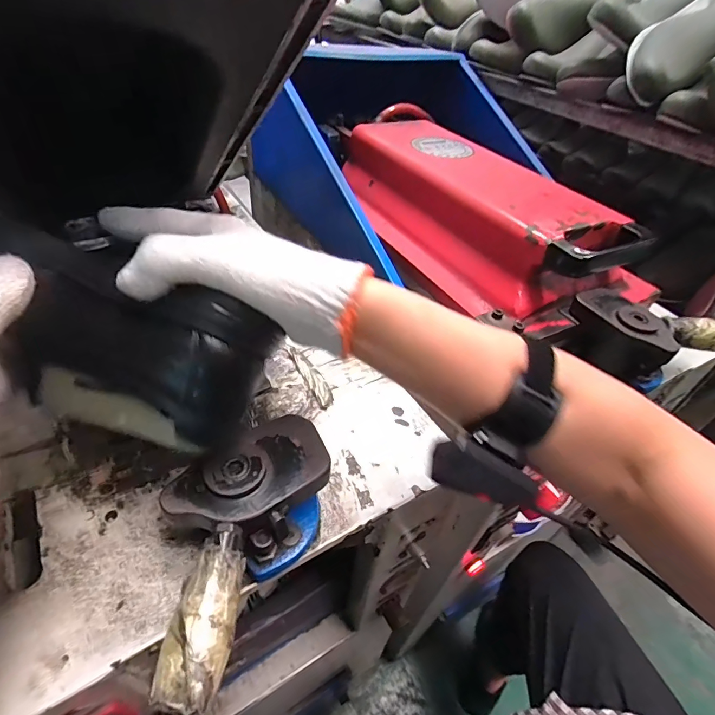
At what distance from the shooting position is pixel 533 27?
0.756 metres

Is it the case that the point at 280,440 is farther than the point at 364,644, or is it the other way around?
the point at 364,644

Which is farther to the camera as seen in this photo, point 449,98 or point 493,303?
point 449,98

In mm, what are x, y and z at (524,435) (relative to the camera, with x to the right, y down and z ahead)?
(107, 50, 268)

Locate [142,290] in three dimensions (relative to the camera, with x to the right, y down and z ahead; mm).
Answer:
(-118, -37, 229)

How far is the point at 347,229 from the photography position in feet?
1.896

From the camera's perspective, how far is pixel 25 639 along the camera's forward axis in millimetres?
269

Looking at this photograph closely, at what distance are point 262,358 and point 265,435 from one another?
75mm

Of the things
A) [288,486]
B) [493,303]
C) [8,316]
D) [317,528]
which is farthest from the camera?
[493,303]

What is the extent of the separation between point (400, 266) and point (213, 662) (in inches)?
18.69

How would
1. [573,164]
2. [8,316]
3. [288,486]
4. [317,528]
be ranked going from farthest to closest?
[573,164]
[317,528]
[288,486]
[8,316]

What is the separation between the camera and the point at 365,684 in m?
0.955

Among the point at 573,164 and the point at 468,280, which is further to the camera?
the point at 573,164

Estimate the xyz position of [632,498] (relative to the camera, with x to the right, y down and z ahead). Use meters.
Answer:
(0.169, 0.087, 0.259)

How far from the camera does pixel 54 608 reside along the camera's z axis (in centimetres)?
28.2

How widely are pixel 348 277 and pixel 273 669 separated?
1.908ft

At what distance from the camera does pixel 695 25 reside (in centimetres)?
56.4

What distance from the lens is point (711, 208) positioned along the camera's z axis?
0.818 meters

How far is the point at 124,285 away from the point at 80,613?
0.224 m

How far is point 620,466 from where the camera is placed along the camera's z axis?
261mm

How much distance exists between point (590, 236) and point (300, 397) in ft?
1.308

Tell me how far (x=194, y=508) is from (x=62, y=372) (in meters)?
0.116

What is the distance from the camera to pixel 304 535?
1.043ft
